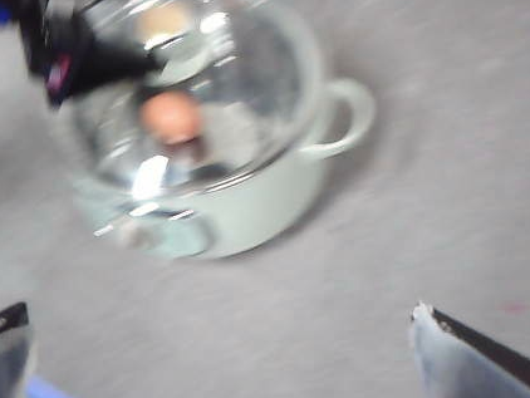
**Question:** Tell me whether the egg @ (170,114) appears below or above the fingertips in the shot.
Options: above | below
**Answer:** above

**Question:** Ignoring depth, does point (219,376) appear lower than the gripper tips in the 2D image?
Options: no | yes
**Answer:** yes

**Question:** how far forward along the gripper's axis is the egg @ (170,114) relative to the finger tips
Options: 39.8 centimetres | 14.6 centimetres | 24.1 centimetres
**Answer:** 39.8 centimetres

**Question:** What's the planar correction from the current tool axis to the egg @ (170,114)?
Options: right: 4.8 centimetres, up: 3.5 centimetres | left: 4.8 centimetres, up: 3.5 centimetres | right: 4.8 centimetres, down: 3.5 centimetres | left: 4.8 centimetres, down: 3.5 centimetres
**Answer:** left: 4.8 centimetres, down: 3.5 centimetres

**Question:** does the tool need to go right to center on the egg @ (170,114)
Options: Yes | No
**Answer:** No

